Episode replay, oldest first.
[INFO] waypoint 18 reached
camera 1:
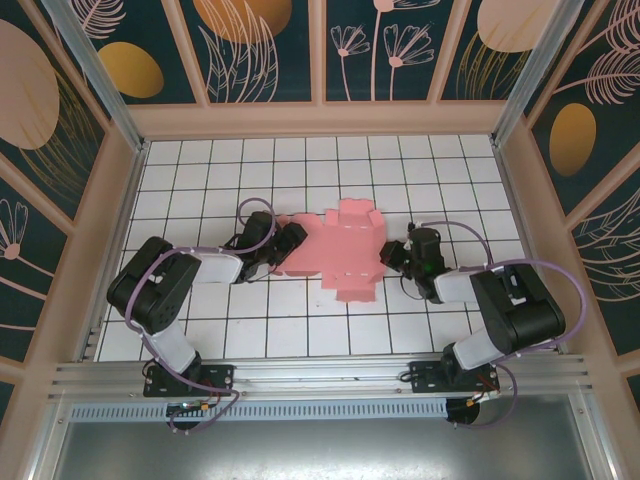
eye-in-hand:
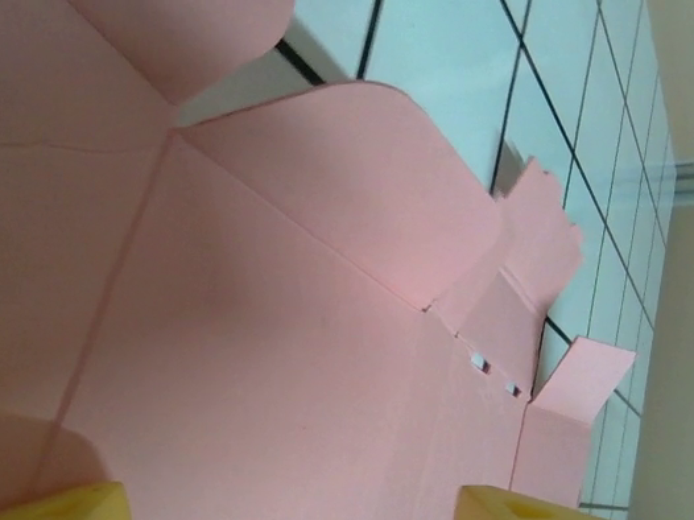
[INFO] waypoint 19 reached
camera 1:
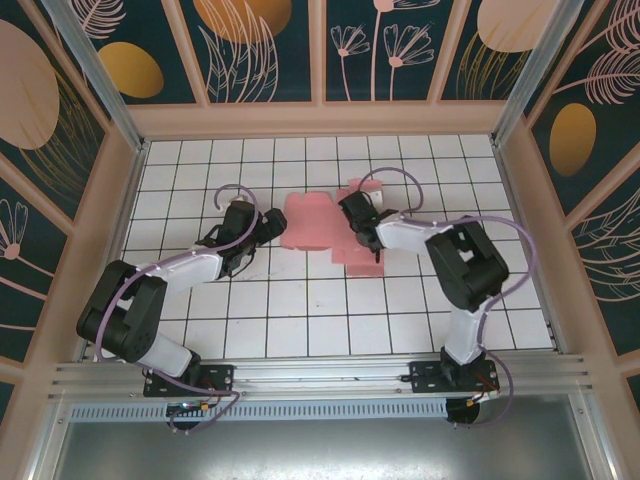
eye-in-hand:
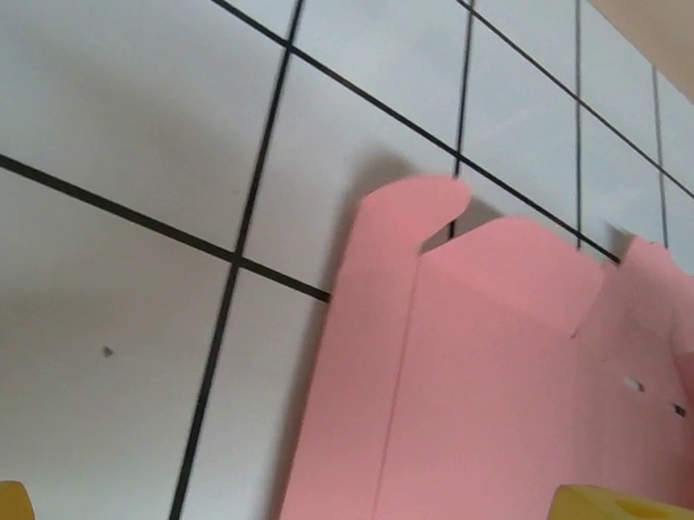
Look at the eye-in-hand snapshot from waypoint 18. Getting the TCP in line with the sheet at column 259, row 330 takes 7 mm left and 14 mm up.
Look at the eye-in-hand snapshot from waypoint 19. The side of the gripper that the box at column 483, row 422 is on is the right.
